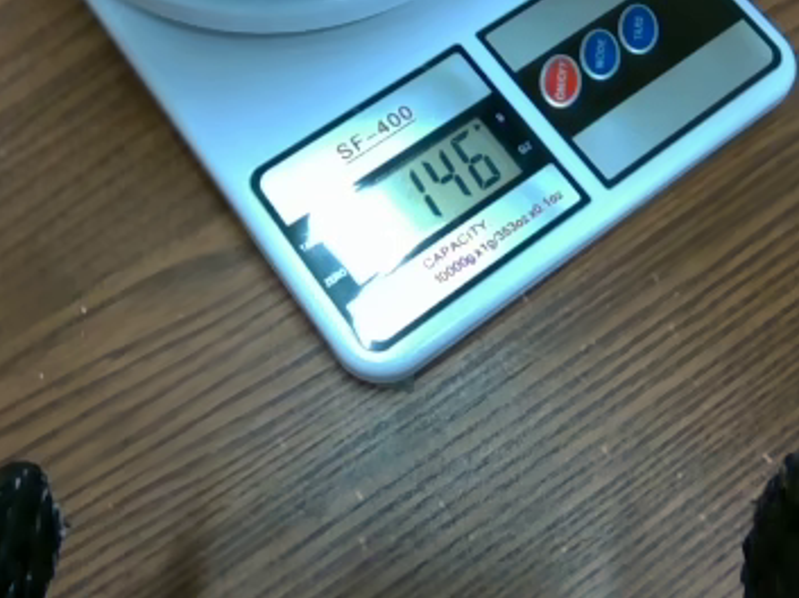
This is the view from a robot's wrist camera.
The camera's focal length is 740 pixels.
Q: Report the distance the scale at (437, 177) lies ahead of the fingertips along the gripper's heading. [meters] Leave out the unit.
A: 0.104
